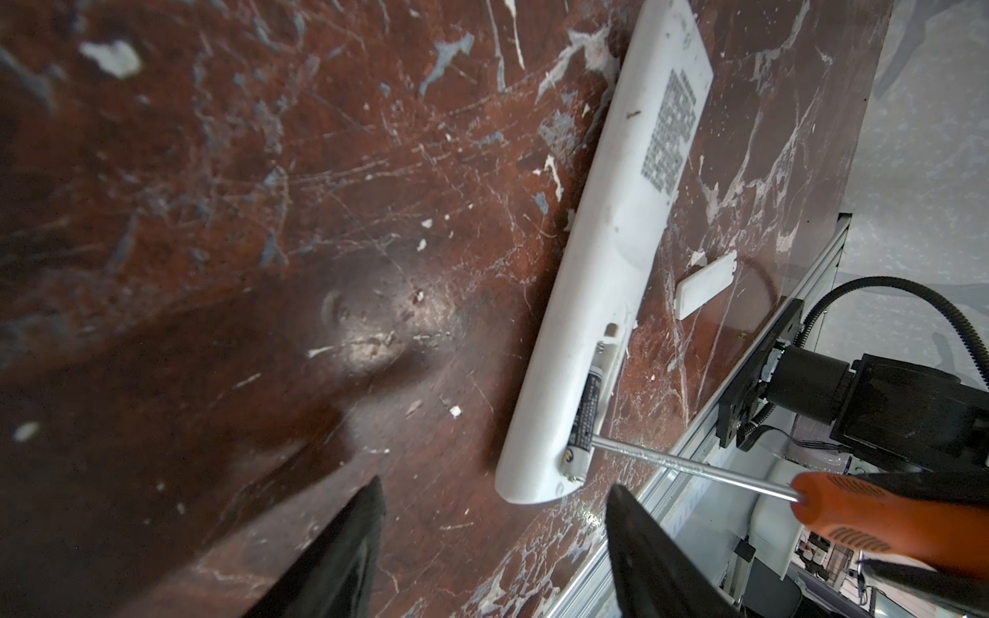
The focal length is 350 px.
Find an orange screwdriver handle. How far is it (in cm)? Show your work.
Pixel: (860, 516)
Edge pixels: (885, 552), (898, 496)
Span in the image = √((898 - 885)² + (552 - 496)²) = 57 px
Real span ≈ 1.9 cm
Distance from the camera = focal length · real span / span in the image = 350 · 1.9 / 57 = 11.7 cm
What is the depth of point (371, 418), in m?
0.11
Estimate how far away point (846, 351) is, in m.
0.60
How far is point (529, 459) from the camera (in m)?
0.13
